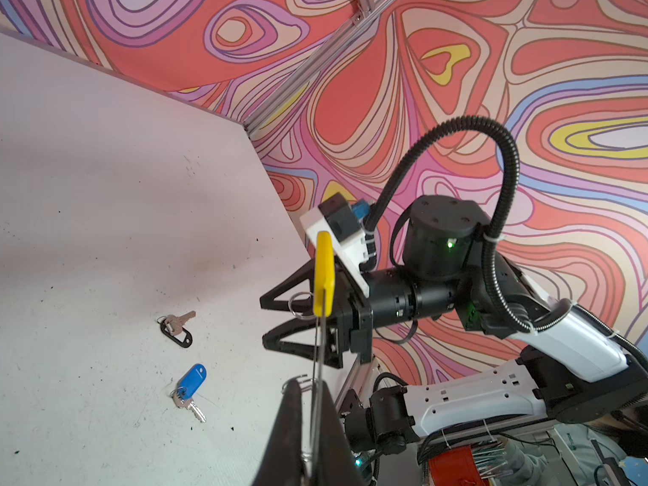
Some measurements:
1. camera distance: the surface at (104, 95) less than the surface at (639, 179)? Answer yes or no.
Yes
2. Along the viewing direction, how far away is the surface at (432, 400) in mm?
490 millimetres
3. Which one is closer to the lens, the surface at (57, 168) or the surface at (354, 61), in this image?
The surface at (57, 168)
